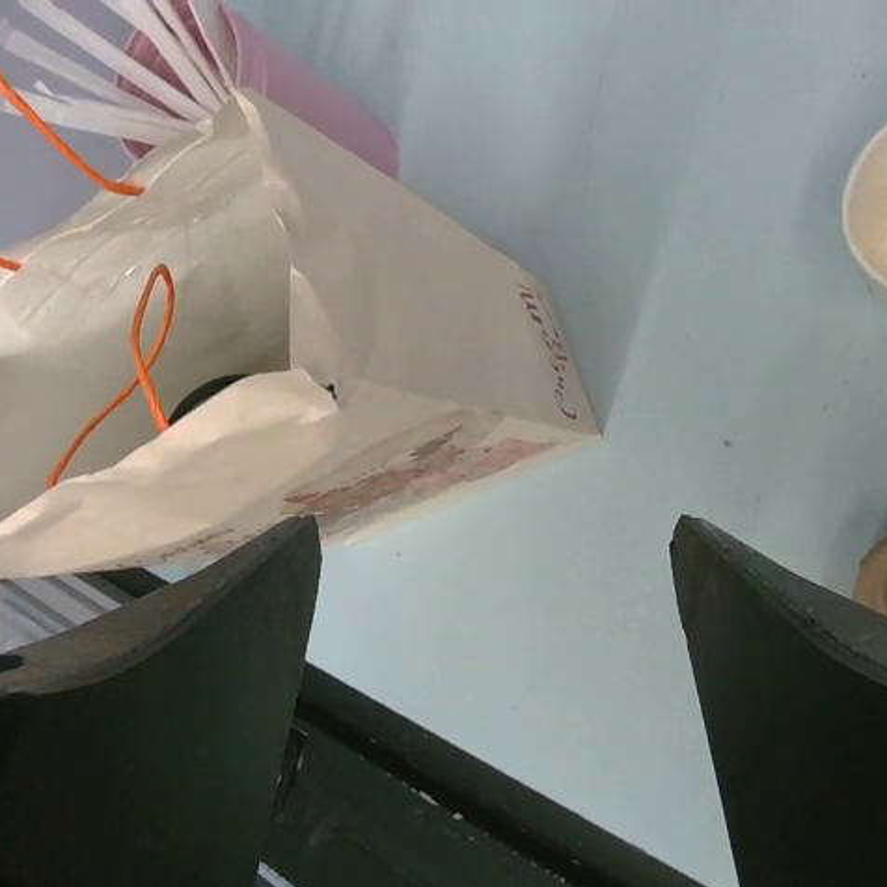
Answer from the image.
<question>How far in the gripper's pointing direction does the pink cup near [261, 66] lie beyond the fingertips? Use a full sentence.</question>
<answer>The gripper's remaining advance to be level with the pink cup near [261, 66] is 34.6 centimeters.</answer>
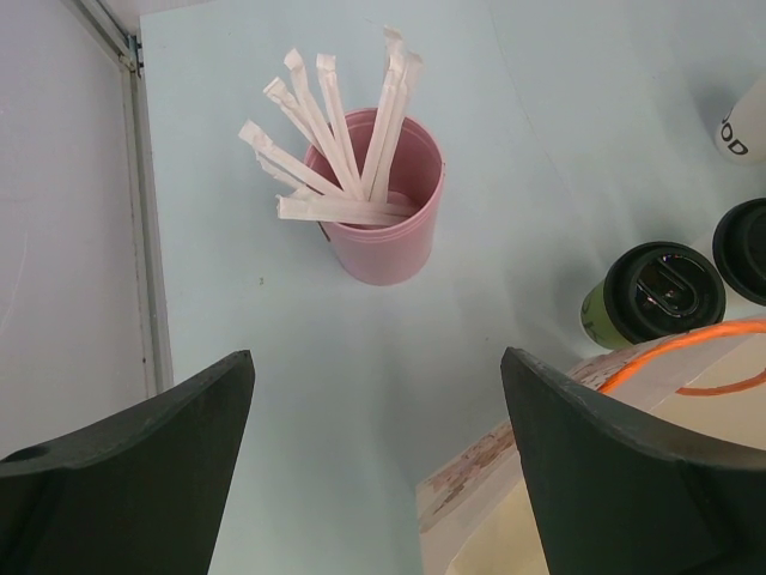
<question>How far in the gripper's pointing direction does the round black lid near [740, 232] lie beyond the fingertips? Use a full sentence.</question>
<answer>The gripper's remaining advance to be level with the round black lid near [740, 232] is 18.8 centimeters.</answer>
